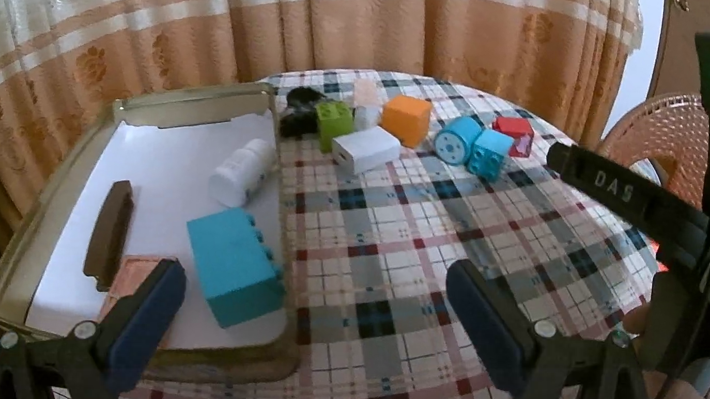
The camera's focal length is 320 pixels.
**Question:** Suppose the image is a map with north at the top. Is the white bottle at (241, 171) north of the dark brown bar?
[A] yes
[B] no
**Answer:** [A]

**Question:** If this photo were printed on thin paper and viewed through the back against a light, would the orange cube at (405, 120) appear to the left or right of the dark brown bar?
[A] right
[B] left
**Answer:** [B]

**Question:** Someone faces the lens and wants the white bottle at (241, 171). Starting from the pinkish block at (133, 274), which way should they reach, their left or right?
[A] left
[B] right
**Answer:** [A]

**Question:** Looking at this photo's reflection in a mirror, which side of the picture is the white bottle at (241, 171) on, right or left?
[A] right
[B] left
**Answer:** [A]

**Question:** At a constant speed, which of the green brick at (334, 124) or the pinkish block at (133, 274) would the camera reach sooner if heading straight for it?
[A] the pinkish block
[B] the green brick
**Answer:** [A]

